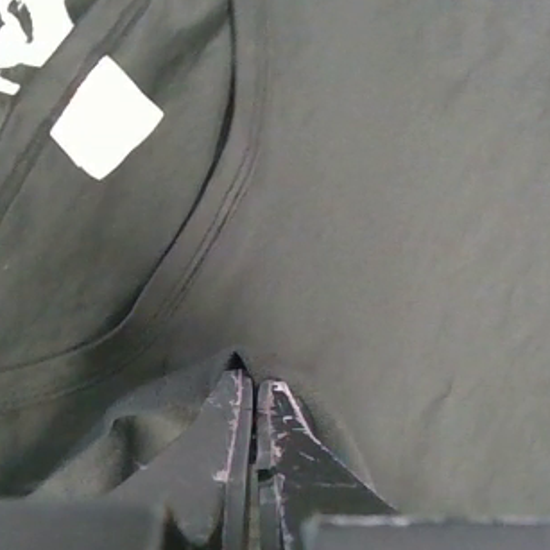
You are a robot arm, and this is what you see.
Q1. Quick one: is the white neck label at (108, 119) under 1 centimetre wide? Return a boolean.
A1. False

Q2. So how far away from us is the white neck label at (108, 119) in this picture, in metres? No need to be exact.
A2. The depth is 0.23 metres.

